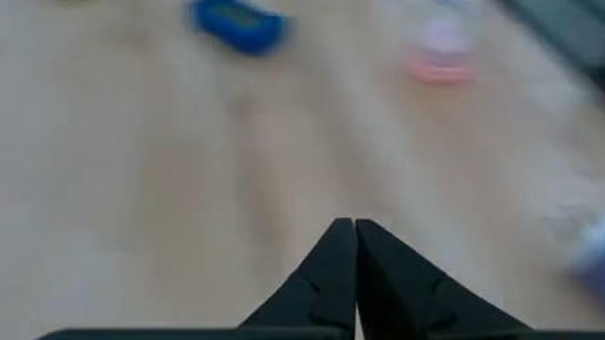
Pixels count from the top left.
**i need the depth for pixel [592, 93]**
27 centimetres

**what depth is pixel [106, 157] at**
22 centimetres

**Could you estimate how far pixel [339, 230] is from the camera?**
10 centimetres

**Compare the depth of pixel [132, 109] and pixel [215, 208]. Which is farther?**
pixel [132, 109]

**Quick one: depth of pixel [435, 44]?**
26 centimetres

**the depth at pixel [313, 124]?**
24 centimetres

